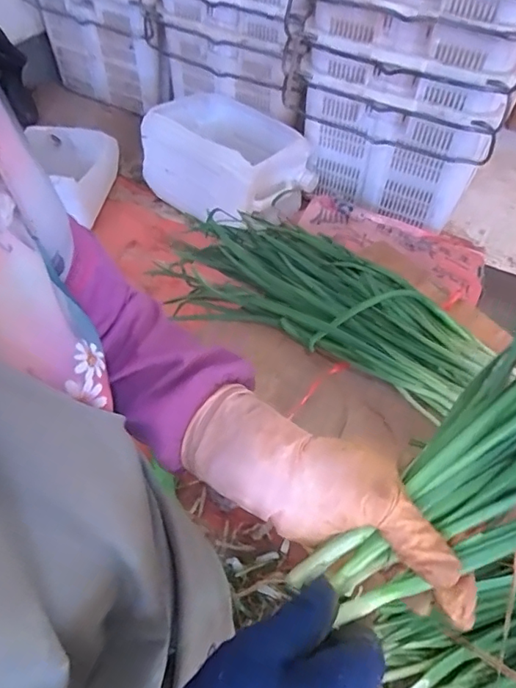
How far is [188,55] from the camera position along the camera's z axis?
1415 millimetres

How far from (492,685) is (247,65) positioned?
1.404m

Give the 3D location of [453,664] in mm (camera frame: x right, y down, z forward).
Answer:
(154, 252, 400)

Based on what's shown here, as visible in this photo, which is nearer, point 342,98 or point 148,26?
point 342,98

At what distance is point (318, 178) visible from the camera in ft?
4.527

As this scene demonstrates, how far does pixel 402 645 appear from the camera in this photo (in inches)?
16.55

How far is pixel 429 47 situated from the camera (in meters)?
1.033

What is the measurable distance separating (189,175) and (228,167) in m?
0.145

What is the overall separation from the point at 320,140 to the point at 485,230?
1.855 ft

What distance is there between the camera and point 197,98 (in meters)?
1.406

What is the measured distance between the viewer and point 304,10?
3.746 feet

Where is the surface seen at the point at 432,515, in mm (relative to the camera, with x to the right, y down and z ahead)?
(94, 92, 275)

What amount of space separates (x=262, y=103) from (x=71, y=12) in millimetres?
639

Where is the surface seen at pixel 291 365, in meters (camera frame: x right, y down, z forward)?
(0.042, 0.026, 0.631)

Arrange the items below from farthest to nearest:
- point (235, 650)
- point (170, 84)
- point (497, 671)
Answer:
1. point (170, 84)
2. point (497, 671)
3. point (235, 650)

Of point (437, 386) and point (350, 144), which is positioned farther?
point (350, 144)

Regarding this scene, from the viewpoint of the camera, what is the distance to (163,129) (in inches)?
48.54

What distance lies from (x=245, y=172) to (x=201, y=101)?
1.375ft

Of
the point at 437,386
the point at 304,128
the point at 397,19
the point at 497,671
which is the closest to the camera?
the point at 497,671

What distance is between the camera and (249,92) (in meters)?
1.402

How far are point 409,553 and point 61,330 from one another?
0.208 metres

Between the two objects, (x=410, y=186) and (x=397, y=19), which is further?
(x=410, y=186)

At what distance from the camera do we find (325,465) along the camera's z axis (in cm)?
28.0
